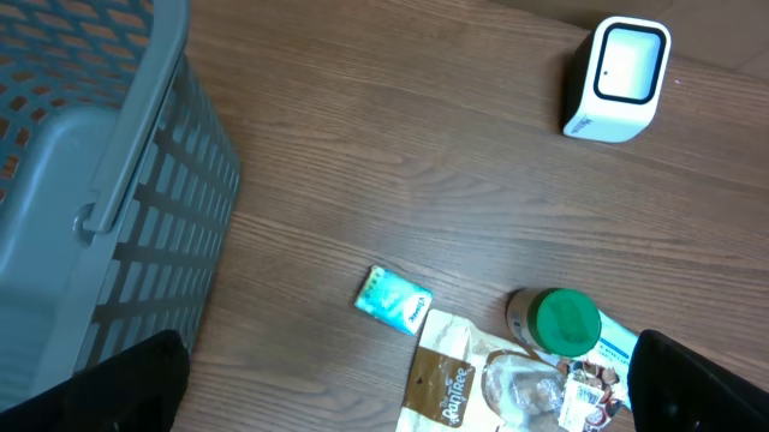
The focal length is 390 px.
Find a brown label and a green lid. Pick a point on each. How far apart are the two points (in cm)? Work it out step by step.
Brown label: pixel (441, 377), depth ≈ 42.2 cm
Green lid: pixel (565, 318), depth ≈ 37.7 cm
Gap in the image plane ≈ 13.6 cm
Depth gap = 42.2 - 37.7 = 4.5 cm
Total distance = √(gap in the image plane² + depth gap²) = √(13.6² + 4.5²) = 14.3 cm
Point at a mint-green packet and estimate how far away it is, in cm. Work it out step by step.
Location: (393, 299)
Opposite edges: (363, 285), (424, 315)
Size in pixels = √((424 - 363)² + (315 - 285)²) = 68 px
Real size ≈ 7.4 cm
Distance from the camera = focal length × real size / size in pixels = 390 × 7.4 / 68 = 42.4 cm
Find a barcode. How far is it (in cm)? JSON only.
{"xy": [585, 395], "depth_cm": 40.5}
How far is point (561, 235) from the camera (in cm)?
47.9
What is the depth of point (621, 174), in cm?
49.8
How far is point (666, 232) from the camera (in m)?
0.487
